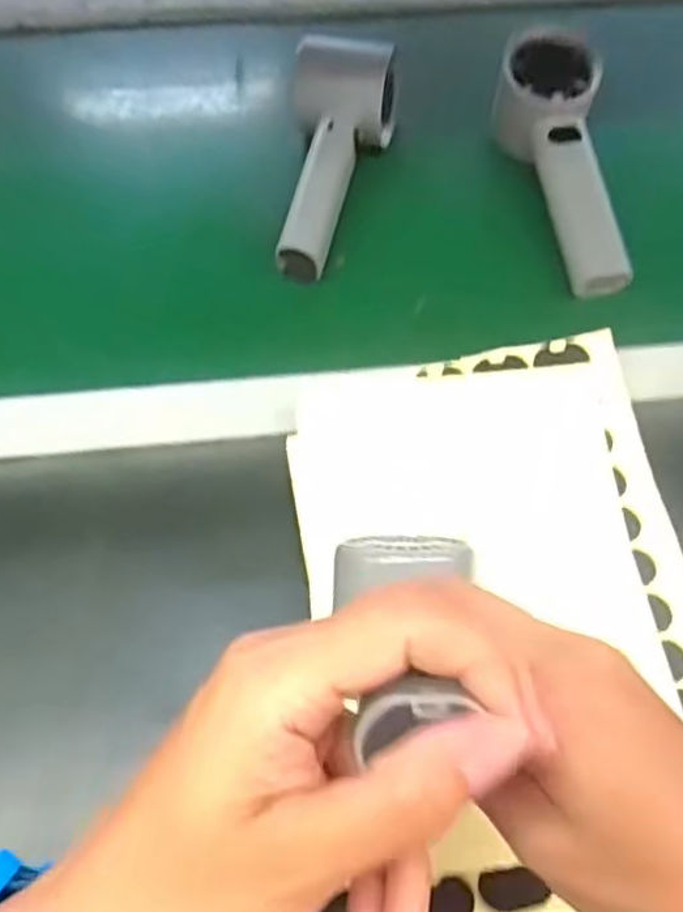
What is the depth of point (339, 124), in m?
0.435
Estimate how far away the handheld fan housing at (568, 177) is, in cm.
46.4
